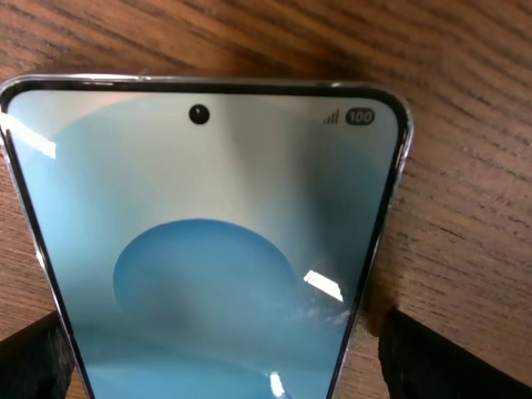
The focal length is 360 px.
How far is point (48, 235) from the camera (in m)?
0.076
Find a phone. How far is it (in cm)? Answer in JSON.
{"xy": [205, 186], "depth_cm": 6.9}
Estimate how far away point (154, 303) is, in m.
0.085
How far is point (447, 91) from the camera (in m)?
0.065
